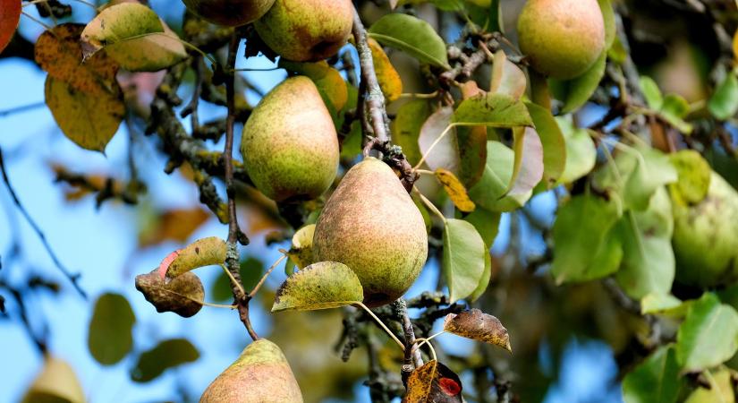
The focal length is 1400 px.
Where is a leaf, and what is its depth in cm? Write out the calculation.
Pixel: (319, 288)
Edges: (275, 296), (360, 283)
Size in the image = sqrt((360 - 275)**2 + (296 - 283)**2) = 86 px
True size ~ 4.6 cm
Depth = focal length * true size / size in the image = 1400 * 4.6 / 86 = 74.9 cm
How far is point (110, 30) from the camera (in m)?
0.900
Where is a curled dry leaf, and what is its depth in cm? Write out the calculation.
Pixel: (478, 328)
Edges: (445, 317), (509, 338)
Size in the image = sqrt((509 - 445)**2 + (338 - 317)**2) = 67 px
True size ~ 3.7 cm
Depth = focal length * true size / size in the image = 1400 * 3.7 / 67 = 77.3 cm
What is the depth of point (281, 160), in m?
0.854
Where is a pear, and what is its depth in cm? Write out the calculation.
Pixel: (374, 231)
Edges: (354, 167), (392, 301)
Size in the image = sqrt((392 - 354)**2 + (301 - 167)**2) = 139 px
True size ~ 7.6 cm
Depth = focal length * true size / size in the image = 1400 * 7.6 / 139 = 76.5 cm
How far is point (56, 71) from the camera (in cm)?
104.8
